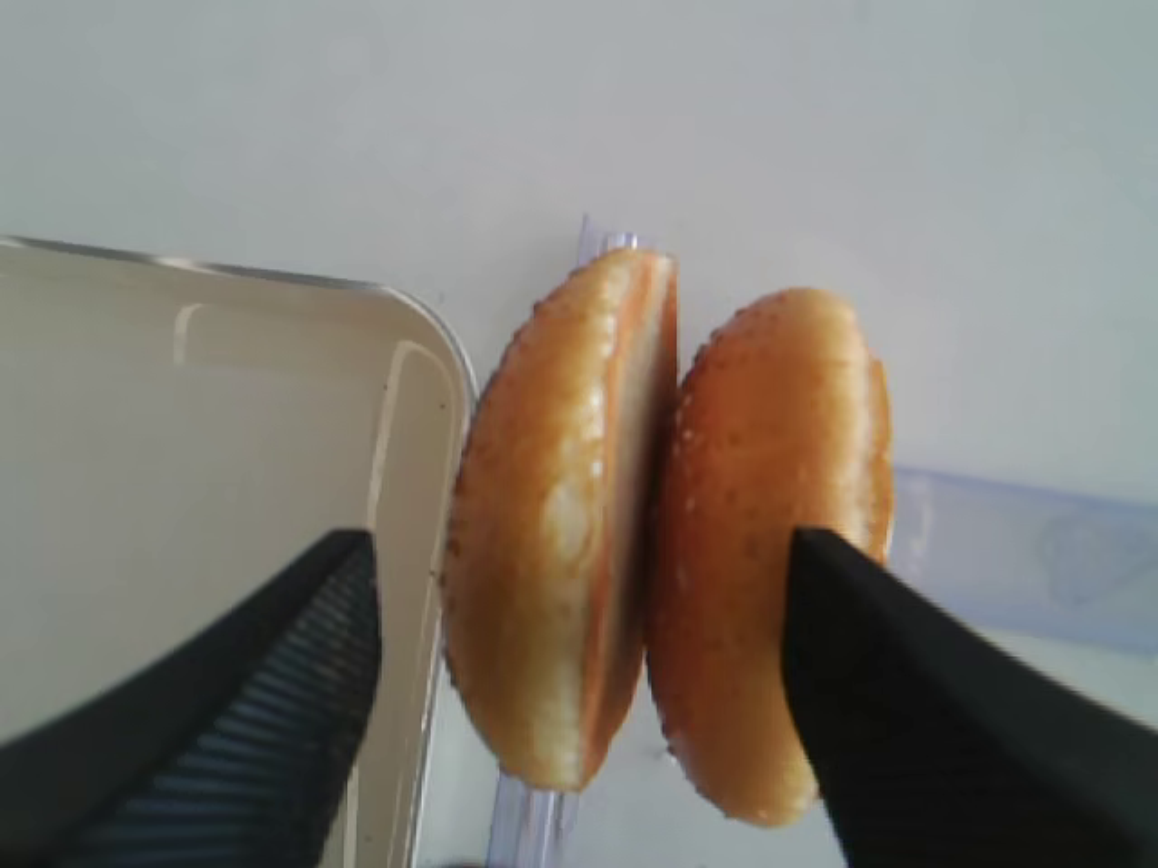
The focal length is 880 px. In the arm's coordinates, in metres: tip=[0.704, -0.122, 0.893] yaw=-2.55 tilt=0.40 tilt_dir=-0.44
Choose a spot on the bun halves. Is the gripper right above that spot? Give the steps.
Bun halves: at (670, 541)
Where the gripper would land: (584, 583)
Error right in the image ≈ 0.009 m
Error up in the image ≈ 0.003 m
Image right, in the arm's axes = (cos(yaw), sin(yaw)) = (cos(-2.55), sin(-2.55)) = (-0.830, -0.558)
Image up, in the arm's axes = (-sin(yaw), cos(yaw)) = (0.558, -0.830)
Move = error right * image right + error up * image up = 0.009 * (-0.830, -0.558) + 0.003 * (0.558, -0.830) = (-0.006, -0.008) m
Goal = tip + move = (0.704, -0.122) + (-0.006, -0.008) = (0.698, -0.130) m
Length of the move = sqrt((-0.006)^2 + (-0.008)^2) = 0.010 m
Lined up (within 0.02 m)? 0.010 < 0.02, so yes
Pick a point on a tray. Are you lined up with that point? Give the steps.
Tray: at (199, 472)
Where the gripper would land: (584, 583)
Error right in the image ≈ -0.125 m
Error up in the image ≈ 0.002 m
Image right, in the arm's axes = (cos(yaw), sin(yaw)) = (cos(-2.55), sin(-2.55)) = (-0.830, -0.558)
Image up, in the arm's axes = (-sin(yaw), cos(yaw)) = (0.558, -0.830)
Move = error right * image right + error up * image up = -0.125 * (-0.830, -0.558) + 0.002 * (0.558, -0.830) = (0.105, 0.068) m
Goal = tip + move = (0.704, -0.122) + (0.105, 0.068) = (0.809, -0.054) m
Length of the move = sqrt(0.105^2 + 0.068^2) = 0.125 m
Lined up (within 0.02 m)? 0.125 >= 0.02, so no
